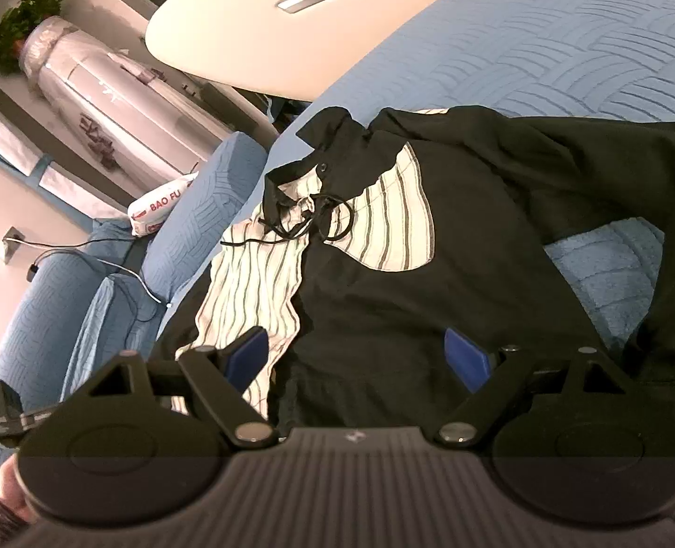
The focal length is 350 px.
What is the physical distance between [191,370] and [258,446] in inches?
1.37

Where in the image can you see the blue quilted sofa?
(562, 52)

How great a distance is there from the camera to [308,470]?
5.2cm

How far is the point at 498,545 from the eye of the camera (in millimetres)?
34

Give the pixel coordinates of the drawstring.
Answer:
(306,225)

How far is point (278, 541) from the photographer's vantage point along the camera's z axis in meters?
0.038

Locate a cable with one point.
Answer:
(115, 263)

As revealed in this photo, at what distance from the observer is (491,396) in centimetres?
7.0

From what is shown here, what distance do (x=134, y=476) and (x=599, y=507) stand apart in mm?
76

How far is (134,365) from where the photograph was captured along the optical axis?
0.079 m

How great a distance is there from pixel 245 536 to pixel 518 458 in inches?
1.81

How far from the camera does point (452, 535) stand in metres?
0.038

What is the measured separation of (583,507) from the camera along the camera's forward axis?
3.5cm

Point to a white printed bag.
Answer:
(159,206)

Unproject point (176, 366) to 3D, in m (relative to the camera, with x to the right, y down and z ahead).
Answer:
(-0.045, 0.025, 0.088)

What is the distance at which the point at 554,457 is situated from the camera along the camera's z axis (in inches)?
1.85

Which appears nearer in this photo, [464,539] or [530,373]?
[464,539]

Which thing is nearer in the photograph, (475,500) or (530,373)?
(475,500)

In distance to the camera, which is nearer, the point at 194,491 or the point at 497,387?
the point at 194,491

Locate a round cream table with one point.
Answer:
(303, 19)

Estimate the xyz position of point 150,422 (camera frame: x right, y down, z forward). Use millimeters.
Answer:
(-38, 30, 59)

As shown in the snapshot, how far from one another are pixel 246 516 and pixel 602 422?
67 mm
